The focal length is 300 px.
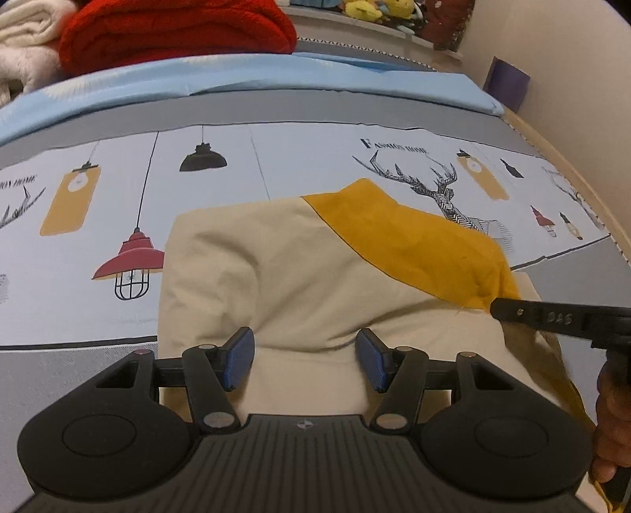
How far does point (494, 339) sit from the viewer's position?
175mm

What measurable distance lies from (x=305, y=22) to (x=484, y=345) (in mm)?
1187

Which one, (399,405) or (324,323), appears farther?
(324,323)

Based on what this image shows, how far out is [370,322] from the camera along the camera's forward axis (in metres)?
0.163

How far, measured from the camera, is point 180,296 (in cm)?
14.1

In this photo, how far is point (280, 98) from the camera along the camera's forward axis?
0.446 metres

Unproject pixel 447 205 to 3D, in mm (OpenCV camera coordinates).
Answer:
(169, -70, 318)

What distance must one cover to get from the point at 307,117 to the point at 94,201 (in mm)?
320

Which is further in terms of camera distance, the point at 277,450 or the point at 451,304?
the point at 451,304

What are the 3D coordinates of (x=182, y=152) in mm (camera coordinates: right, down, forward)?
(-145, -128, 298)

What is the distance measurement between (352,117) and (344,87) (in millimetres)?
157

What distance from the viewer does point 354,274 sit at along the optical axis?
16.5 centimetres

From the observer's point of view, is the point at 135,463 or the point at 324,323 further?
the point at 324,323

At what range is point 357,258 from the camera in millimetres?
168

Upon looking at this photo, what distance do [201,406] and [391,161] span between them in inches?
14.46

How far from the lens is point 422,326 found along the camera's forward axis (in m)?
0.171

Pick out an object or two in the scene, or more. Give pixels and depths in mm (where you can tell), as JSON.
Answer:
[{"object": "bed", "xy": [79, 379]}, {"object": "cream garment", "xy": [308, 284], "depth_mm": 158}]

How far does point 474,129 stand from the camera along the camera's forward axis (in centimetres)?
58.2
